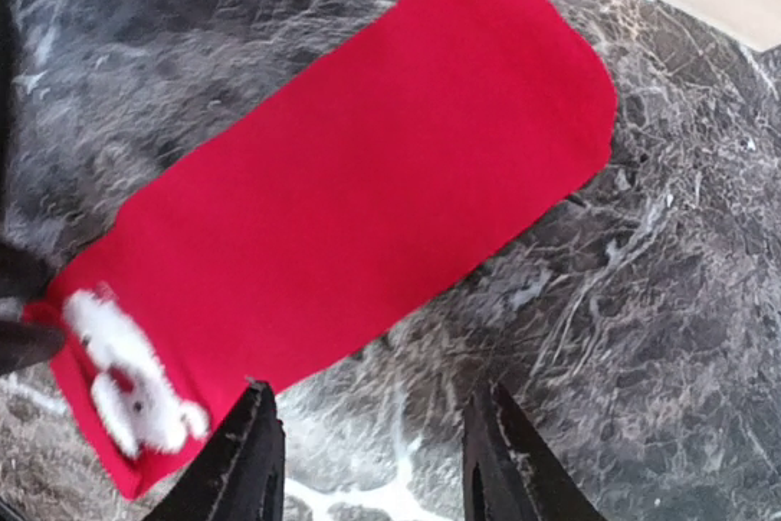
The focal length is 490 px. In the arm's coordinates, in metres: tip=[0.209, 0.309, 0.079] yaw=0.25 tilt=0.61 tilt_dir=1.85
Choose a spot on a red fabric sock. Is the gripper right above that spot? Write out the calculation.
Red fabric sock: at (427, 141)
Spot straight below the gripper: (381, 337)
Gap right in the image ≈ 0.014 m
Gap up in the image ≈ 0.059 m
Image right, in the arm's axes = (cos(yaw), sin(yaw)) = (cos(0.25), sin(0.25)) = (0.969, 0.247)
Image up, in the arm's axes = (-sin(yaw), cos(yaw)) = (-0.247, 0.969)
Move = gap right × image right + gap up × image up = 0.014 × (0.969, 0.247) + 0.059 × (-0.247, 0.969) = (-0.001, 0.061) m
Target = tip + move = (0.209, 0.309) + (-0.001, 0.061) = (0.208, 0.370) m
Distance to move = √((-0.001)² + 0.061²) = 0.061 m
Lined up (within 0.02 m)? 0.061 ≥ 0.02, so no
